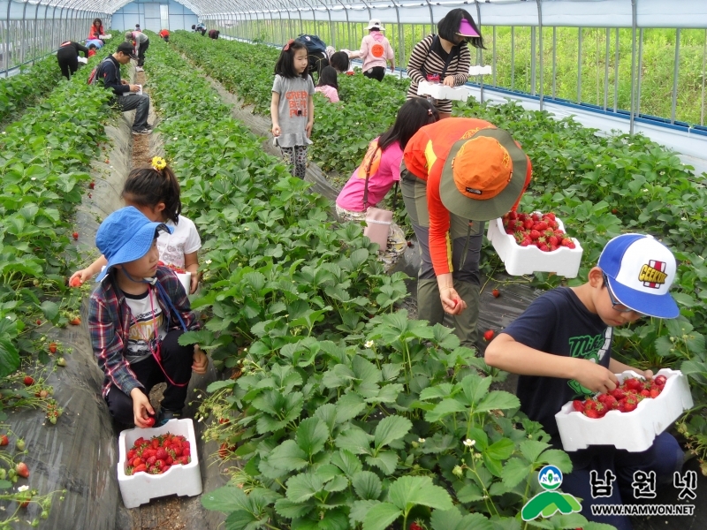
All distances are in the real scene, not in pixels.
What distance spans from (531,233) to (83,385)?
234cm

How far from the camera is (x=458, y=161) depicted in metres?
2.76

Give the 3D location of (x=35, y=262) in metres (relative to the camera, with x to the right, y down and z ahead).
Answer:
(-1.77, -0.01, 3.76)

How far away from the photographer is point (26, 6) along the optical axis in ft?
68.7

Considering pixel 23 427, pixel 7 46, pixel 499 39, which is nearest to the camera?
pixel 23 427

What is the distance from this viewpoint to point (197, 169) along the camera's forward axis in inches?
236

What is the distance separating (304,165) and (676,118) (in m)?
4.58

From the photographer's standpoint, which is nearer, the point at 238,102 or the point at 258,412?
the point at 258,412

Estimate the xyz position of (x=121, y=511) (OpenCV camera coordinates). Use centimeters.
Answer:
(-100, 106, 290)

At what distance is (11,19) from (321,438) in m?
20.3

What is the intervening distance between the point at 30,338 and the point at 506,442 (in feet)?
8.52

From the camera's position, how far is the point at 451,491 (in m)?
2.27

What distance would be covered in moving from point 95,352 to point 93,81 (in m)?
9.93

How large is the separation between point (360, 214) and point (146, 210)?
4.85 feet

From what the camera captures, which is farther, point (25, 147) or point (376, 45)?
point (376, 45)

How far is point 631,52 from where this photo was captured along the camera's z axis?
8.57 metres

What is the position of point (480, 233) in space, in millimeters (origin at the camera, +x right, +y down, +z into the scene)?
(654, -162, 3473)

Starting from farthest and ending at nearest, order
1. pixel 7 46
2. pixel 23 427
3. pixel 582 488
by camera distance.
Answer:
pixel 7 46
pixel 23 427
pixel 582 488

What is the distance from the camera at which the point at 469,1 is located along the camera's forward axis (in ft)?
41.5

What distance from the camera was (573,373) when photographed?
2.19m

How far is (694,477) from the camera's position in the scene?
2.70 m

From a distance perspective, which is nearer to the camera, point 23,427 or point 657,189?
point 23,427

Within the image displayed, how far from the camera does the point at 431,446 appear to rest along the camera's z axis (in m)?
2.12
